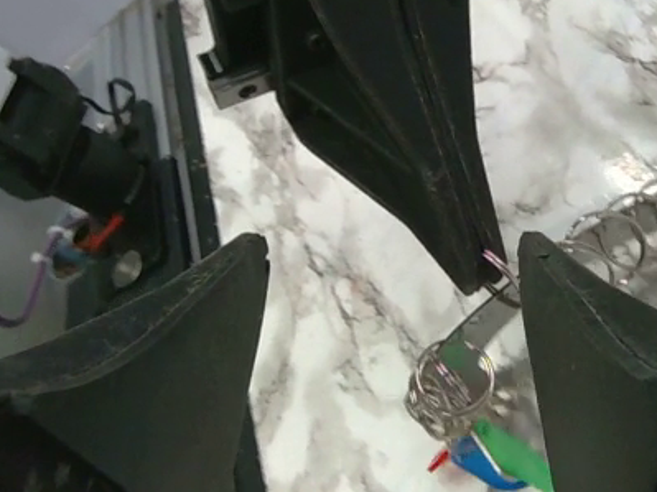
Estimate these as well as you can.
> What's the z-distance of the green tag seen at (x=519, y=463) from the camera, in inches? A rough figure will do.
11in
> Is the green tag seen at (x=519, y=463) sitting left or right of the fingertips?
right
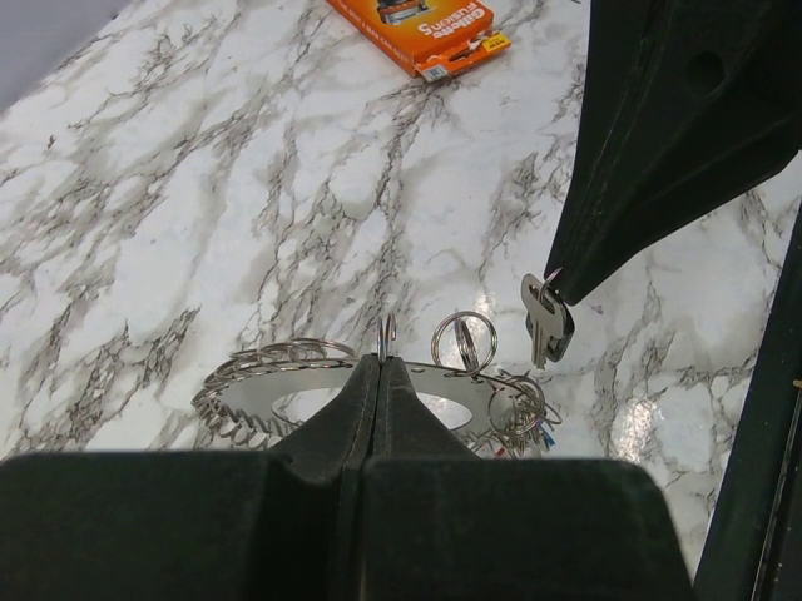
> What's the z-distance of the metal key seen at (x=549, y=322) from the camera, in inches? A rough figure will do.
7in
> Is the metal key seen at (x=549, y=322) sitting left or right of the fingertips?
right
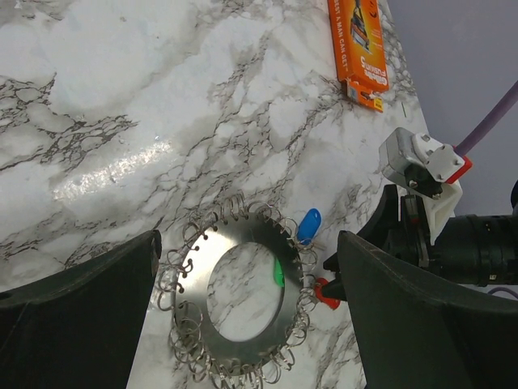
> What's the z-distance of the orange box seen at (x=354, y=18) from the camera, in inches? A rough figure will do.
17in
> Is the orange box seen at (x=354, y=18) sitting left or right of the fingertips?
right
